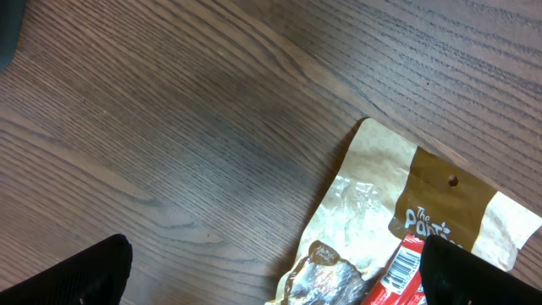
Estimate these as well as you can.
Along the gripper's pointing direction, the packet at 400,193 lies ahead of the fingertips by 8.5 cm.
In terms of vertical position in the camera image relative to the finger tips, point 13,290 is further down.
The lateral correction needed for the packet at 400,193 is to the right.
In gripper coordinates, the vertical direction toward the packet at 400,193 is down.
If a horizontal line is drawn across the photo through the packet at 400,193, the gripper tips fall below it.
